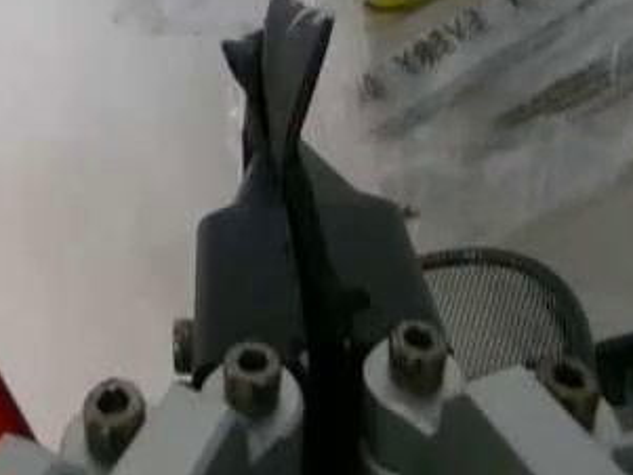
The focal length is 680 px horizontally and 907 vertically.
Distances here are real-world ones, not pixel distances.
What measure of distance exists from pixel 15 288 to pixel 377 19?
0.598 meters

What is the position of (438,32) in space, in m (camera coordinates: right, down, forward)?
(0.087, -0.112, 0.504)

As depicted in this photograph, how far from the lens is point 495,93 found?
50.8cm

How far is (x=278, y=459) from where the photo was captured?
8.7cm

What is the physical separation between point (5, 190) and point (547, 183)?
2.051 feet

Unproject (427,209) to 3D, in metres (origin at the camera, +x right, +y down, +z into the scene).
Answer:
(0.081, -0.017, 0.526)

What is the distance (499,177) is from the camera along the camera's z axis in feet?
1.694

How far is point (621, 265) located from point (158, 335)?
492mm

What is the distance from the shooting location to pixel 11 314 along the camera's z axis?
0.888 m

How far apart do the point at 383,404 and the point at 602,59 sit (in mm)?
470

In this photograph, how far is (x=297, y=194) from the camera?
0.126m

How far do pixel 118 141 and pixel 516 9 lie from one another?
42.8 cm

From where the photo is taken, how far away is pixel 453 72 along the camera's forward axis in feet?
1.664

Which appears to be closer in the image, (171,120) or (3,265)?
(171,120)

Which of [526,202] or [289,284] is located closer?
[289,284]

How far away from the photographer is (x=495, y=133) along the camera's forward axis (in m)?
0.512

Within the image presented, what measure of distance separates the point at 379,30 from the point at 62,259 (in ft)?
1.643

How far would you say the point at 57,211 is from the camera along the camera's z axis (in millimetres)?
795

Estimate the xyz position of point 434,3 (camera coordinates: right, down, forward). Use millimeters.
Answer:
(83, -127, 501)

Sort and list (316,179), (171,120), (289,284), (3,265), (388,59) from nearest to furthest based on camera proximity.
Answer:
1. (289,284)
2. (316,179)
3. (388,59)
4. (171,120)
5. (3,265)

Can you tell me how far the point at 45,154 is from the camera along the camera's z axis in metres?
0.768

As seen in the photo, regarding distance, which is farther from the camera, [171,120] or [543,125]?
[171,120]

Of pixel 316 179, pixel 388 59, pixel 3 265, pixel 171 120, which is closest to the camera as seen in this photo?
pixel 316 179
